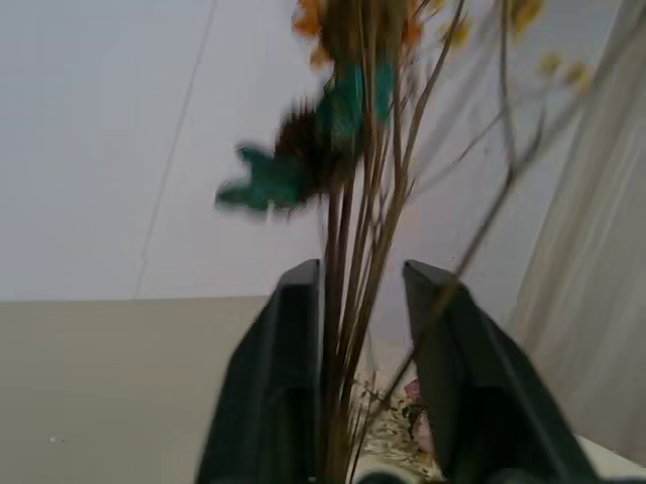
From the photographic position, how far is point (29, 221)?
0.430 m

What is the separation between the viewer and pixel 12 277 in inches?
17.05

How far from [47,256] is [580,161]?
55.51 inches

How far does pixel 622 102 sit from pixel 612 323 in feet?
2.184

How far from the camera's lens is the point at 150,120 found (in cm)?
50.6

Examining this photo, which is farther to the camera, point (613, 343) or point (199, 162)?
point (613, 343)

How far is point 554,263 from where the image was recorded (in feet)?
4.177

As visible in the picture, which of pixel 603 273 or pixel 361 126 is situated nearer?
pixel 361 126

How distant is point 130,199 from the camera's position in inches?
20.40

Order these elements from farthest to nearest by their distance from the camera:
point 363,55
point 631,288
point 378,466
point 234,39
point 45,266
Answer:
point 631,288 > point 234,39 > point 45,266 > point 378,466 > point 363,55

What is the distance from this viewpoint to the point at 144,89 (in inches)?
19.19

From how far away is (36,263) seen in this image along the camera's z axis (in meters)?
0.449

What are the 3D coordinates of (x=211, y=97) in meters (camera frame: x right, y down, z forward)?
(-0.162, -0.214, 0.565)

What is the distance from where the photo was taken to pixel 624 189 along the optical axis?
1.167m

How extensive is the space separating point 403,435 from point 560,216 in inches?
45.33

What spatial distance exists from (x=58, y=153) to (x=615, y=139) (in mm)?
1413

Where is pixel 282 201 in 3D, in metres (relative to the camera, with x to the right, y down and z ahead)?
(-0.010, -0.011, 0.093)

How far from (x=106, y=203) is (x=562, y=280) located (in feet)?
4.241

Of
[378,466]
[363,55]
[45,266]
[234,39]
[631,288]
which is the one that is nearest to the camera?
[363,55]

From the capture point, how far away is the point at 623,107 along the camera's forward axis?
1.176 metres

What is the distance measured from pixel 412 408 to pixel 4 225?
1.538ft

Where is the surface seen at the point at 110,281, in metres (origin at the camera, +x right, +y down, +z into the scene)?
(-0.288, 0.048, 0.531)

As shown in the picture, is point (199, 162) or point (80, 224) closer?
point (80, 224)
